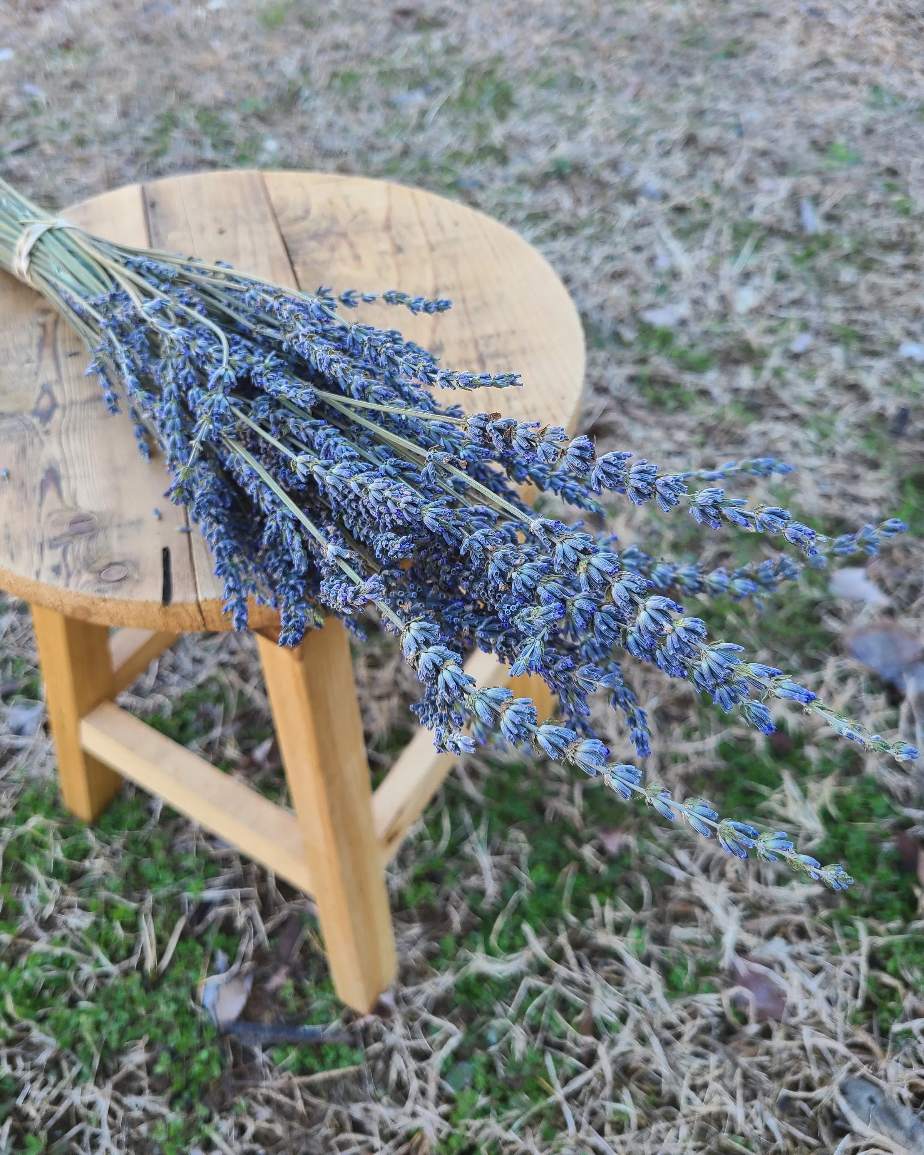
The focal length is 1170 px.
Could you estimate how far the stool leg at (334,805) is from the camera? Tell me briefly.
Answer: That's 555mm.
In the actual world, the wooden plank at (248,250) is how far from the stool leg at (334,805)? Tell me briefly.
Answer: 289mm or so.
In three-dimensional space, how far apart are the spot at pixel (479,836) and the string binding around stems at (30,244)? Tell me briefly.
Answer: Roughly 424mm.
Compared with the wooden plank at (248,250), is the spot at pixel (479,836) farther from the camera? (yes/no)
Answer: yes
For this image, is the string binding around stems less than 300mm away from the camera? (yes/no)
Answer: no
